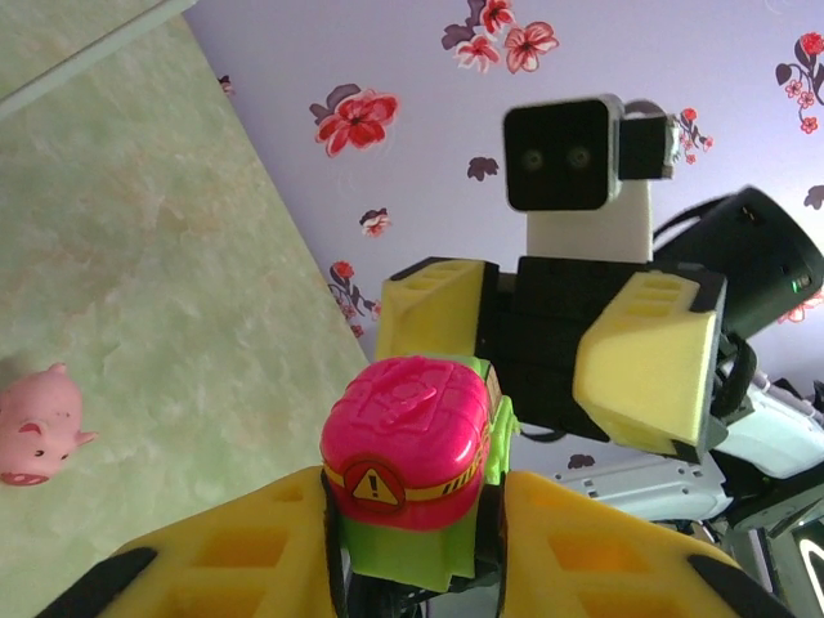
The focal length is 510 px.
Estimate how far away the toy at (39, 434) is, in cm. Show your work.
True size ≈ 4.3 cm
Opposite edges: (16, 380), (56, 472)
Apparent size = √((56 - 16)² + (472 - 380)²) = 100 px
Depth = focal length × true size / apparent size = 510 × 4.3 / 100 = 21.9 cm
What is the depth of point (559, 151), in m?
0.189
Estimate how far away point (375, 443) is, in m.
0.074
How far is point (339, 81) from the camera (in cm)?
66.6
